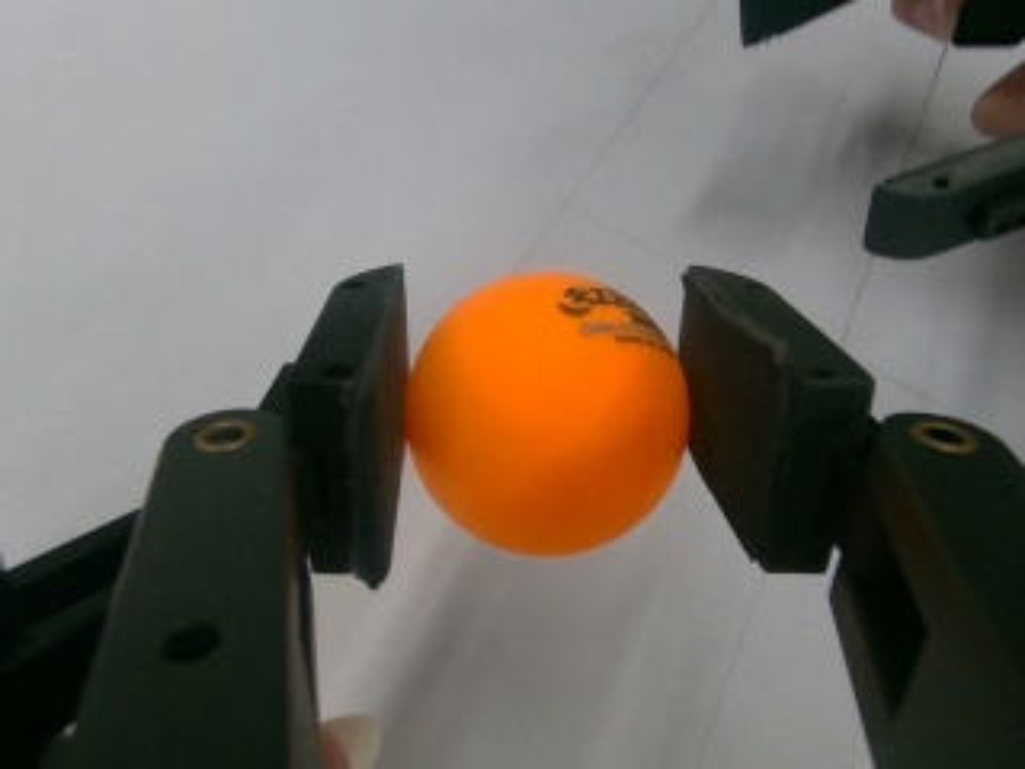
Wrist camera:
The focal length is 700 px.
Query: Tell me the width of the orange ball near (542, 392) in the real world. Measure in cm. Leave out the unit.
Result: 3.5
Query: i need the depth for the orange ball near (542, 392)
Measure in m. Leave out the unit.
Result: 0.077
